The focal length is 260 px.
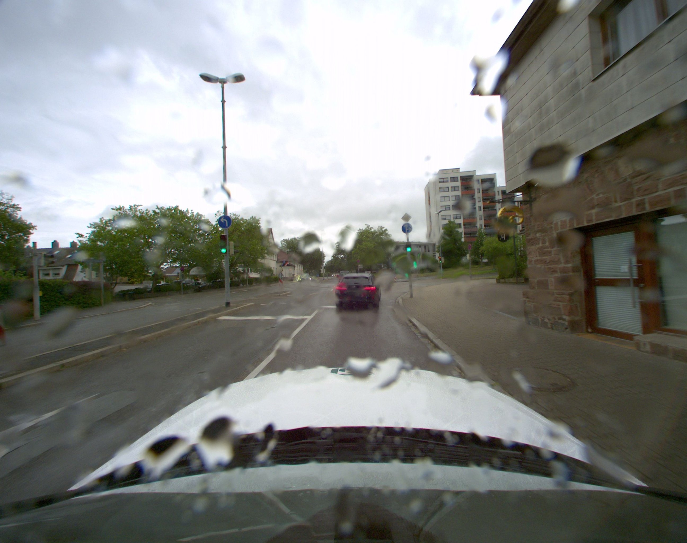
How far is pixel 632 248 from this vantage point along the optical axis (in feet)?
13.8

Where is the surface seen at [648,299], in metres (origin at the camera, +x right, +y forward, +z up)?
(4.67, 3.99, -0.45)

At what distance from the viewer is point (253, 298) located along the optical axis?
15889 millimetres

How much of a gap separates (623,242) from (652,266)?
1.93 feet

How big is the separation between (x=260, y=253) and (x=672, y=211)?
3837 centimetres

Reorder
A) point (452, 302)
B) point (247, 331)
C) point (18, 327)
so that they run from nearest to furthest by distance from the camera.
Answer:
1. point (18, 327)
2. point (247, 331)
3. point (452, 302)

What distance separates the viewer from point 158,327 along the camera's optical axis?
686 centimetres

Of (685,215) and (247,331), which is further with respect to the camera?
(247,331)

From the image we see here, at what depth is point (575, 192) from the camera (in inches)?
192

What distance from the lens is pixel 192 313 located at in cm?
918

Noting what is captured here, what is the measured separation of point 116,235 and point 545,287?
42403 mm

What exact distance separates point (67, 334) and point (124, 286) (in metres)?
51.0

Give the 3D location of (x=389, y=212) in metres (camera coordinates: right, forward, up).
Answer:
(2.32, 14.43, 3.20)

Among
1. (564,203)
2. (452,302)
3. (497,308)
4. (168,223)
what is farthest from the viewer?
(168,223)

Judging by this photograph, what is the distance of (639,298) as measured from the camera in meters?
4.10

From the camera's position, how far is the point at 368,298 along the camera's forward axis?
33.2 feet

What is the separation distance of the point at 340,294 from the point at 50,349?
24.9 ft

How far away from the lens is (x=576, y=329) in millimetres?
5059

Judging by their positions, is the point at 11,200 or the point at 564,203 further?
the point at 11,200

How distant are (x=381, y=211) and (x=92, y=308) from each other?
492 inches

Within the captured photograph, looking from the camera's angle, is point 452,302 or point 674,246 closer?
point 674,246

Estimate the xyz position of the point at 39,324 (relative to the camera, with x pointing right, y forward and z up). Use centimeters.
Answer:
(-484, 402, -84)

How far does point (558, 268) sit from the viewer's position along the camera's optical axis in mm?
5367
